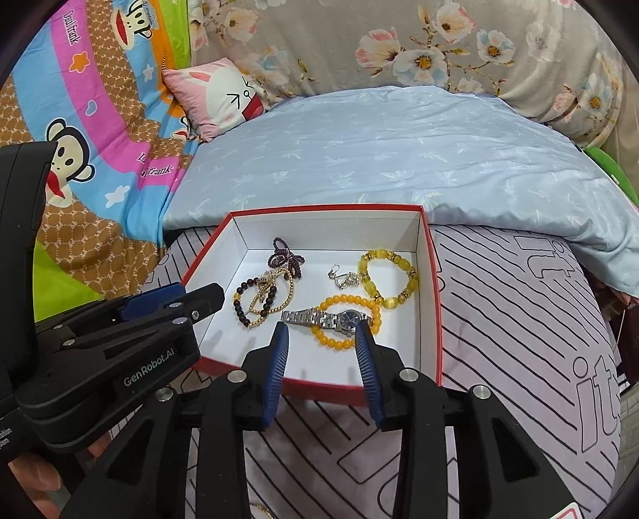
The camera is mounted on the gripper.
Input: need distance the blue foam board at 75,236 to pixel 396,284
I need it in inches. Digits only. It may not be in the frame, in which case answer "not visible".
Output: not visible
Input: Find a watch. Give the pixel, then the depth in inches. It may not be in the frame, in which case answer "not visible".
Output: 344,319, 8.9 inches
Input: What's the range from the camera to pixel 361,312? I need it in inches. Digits only.
Output: 9.0
Input: How much distance separates the camera from pixel 334,186? I need it in inches. Digits only.
Output: 13.5
